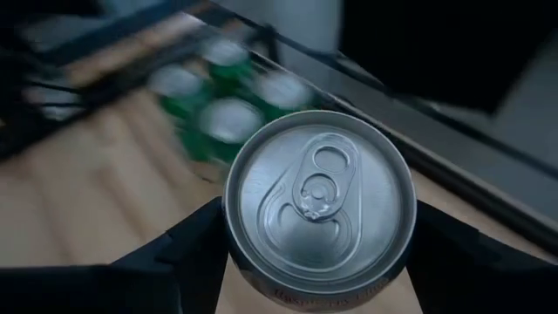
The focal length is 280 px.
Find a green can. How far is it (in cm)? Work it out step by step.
Location: (183, 90)
Edge pixels: (172, 121), (210, 99)
Size in pixels = √((210 - 172)² + (121 - 99)²) = 44 px
Real size ≈ 5.2 cm
Depth = focal length · real size / size in pixels = 280 · 5.2 / 44 = 33.1 cm
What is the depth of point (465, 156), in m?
1.384
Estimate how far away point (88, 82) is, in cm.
53.6
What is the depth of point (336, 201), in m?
0.081
